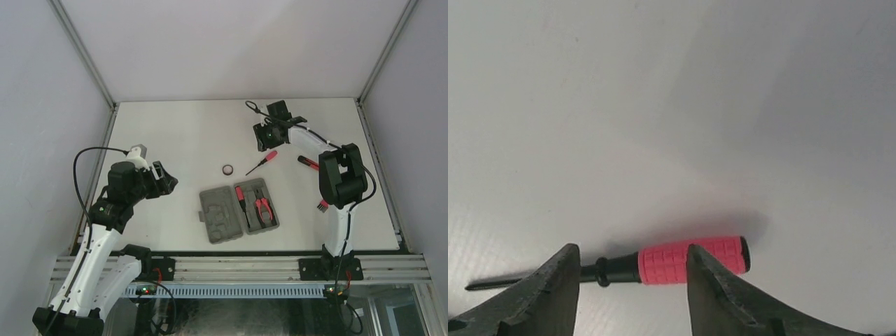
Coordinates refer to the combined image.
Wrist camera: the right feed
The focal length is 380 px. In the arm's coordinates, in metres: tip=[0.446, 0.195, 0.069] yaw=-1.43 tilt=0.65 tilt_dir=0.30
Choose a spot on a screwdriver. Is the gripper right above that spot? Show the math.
Screwdriver: pixel (673, 262)
Where the gripper would land: (644, 213)
Offset right in the image ≈ 0.016 m
Offset up in the image ≈ -0.019 m
Image right, in the arm's axes = (cos(yaw), sin(yaw)) = (cos(-1.43), sin(-1.43)) = (0.140, -0.990)
Image up, in the arm's axes = (-sin(yaw), cos(yaw)) = (0.990, 0.140)
Move = offset right * image right + offset up * image up = 0.016 * (0.140, -0.990) + (-0.019) * (0.990, 0.140) = (-0.017, -0.018) m
Goal = tip + move = (0.446, 0.195) + (-0.017, -0.018) = (0.429, 0.177) m
Distance to move = sqrt((-0.017)^2 + (-0.018)^2) = 0.025 m
Lined up (within 0.02 m)? 0.025 >= 0.02, so no
